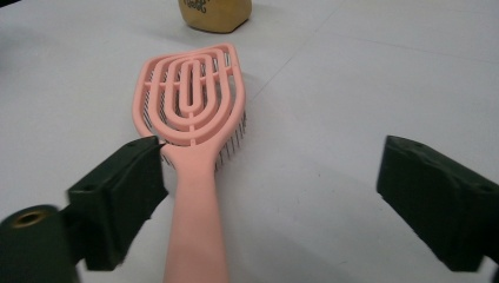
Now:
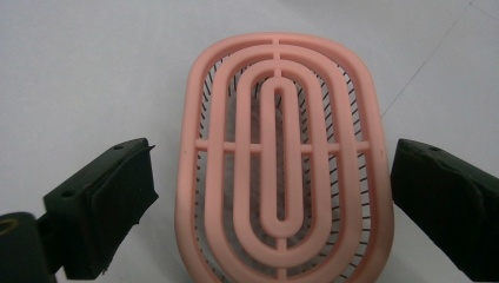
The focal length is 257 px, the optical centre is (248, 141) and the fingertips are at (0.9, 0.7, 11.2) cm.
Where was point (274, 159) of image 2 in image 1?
[185, 85]
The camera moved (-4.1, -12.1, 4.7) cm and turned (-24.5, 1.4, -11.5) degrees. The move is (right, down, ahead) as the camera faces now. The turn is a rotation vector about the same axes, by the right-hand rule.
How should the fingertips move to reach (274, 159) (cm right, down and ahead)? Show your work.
In image 1: (185, 85)
Lens distortion: small
With the camera's turn undone = (185, 85) rotated by (24.5, -1.4, 11.5) degrees = (191, -68)
Disparity in y = -68 - 159 = -227 px
Pixels from centre = -68 - 141 = -209 px
Depth = (focal length * move down - pixels from centre * move ahead) / disparity = (257 * (-12.1) - (-209) * 4.7) / (-227) = (-3109.7 - (-982.3)) / (-227) = -2127.4 / (-227) = 9.4 cm
Right of the camera = (x - centre x) * depth / focal length = (274 - 248) * 9.4 / 257 = 1.0 cm
Down from the camera = (y - centre y) * depth / focal length = (159 - 141) * 9.4 / 257 = 0.7 cm
Offset = (right, down, depth) - fingertips = (1.0, 0.7, 9.4) - (0.9, 0.7, 11.2) = (0.1, 0.0, -1.8) cm
Between the fingers? yes
